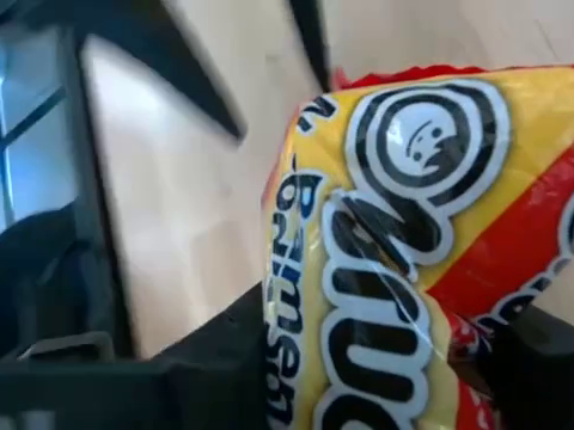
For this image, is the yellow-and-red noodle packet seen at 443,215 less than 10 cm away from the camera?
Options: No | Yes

Yes

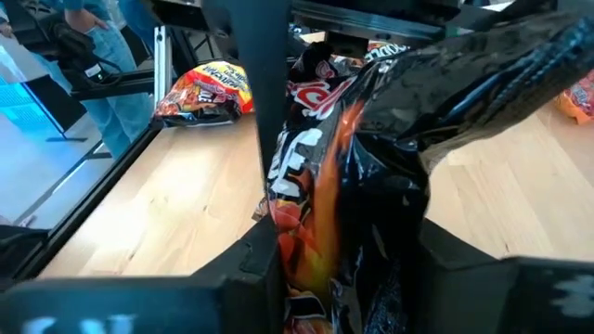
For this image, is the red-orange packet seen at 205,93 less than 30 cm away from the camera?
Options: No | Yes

No

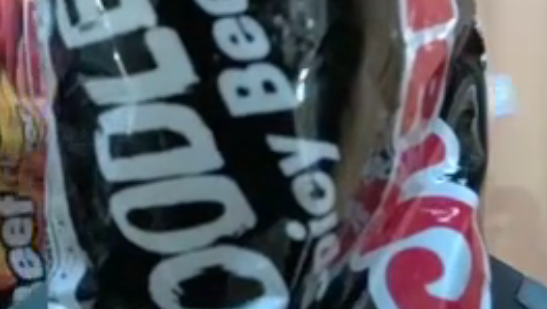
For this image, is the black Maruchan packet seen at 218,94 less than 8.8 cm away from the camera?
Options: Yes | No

Yes

